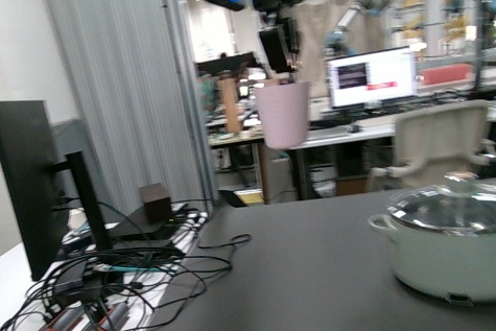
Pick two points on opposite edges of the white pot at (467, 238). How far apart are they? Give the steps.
Actual size ≈ 21.9 cm
Opposite edges: (457, 173), (457, 302)
Apparent size = 302 - 173 = 129 px
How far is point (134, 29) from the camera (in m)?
2.34
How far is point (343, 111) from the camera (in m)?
2.68
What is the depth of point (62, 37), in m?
2.45
